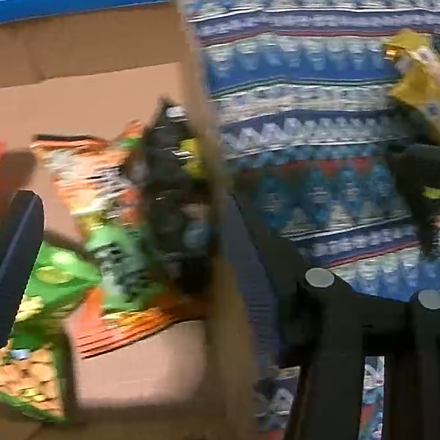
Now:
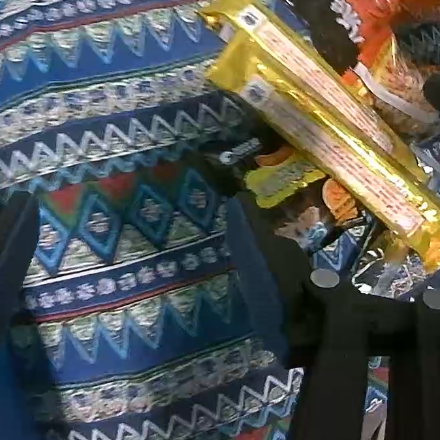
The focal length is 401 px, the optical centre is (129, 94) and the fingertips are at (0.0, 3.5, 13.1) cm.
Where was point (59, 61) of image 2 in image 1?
[284, 60]
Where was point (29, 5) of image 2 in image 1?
[258, 9]
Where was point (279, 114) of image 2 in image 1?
out of view
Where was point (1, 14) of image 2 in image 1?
[232, 11]
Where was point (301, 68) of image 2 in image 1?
out of view
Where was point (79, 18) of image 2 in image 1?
[299, 29]
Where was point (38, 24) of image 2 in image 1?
[267, 26]
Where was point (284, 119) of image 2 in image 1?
out of view
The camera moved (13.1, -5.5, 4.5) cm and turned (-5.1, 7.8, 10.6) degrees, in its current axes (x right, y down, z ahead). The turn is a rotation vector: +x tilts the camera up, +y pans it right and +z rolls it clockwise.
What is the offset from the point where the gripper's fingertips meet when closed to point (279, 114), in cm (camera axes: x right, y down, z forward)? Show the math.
Same point in image 1: out of view, so can't triangulate
Depth by eye ≈ 24.3 cm
Right of the camera ≈ 9.6 cm
Down from the camera ≈ 1.3 cm
From the fingertips = (right, down, depth) - fingertips = (9.6, 1.3, 24.3) - (0.0, 3.5, 13.1) = (9.6, -2.2, 11.2) cm
Between the fingers? no
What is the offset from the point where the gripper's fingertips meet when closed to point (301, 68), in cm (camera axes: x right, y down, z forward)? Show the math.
Same point in image 1: out of view, so can't triangulate
Depth by eye ≈ 26.4 cm
Right of the camera ≈ 12.1 cm
Down from the camera ≈ -1.8 cm
From the fingertips = (right, down, depth) - fingertips = (12.1, -1.8, 26.4) - (0.0, 3.5, 13.1) = (12.1, -5.3, 13.3) cm
Between the fingers? no
